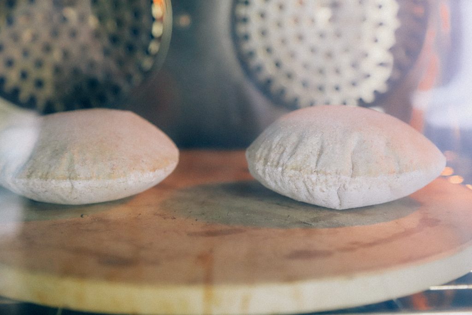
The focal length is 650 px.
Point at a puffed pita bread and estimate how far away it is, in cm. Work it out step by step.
Pixel: (343, 157)
Opposite edges: (246, 153), (444, 160)
Size in the image = sqrt((444 - 246)^2 + (160 - 153)^2) = 198 px
Real size ≈ 14.5 cm
Depth = focal length * real size / size in the image = 650 * 14.5 / 198 = 47.6 cm
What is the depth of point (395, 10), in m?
0.61
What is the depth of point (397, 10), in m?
0.61
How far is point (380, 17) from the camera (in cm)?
61.9
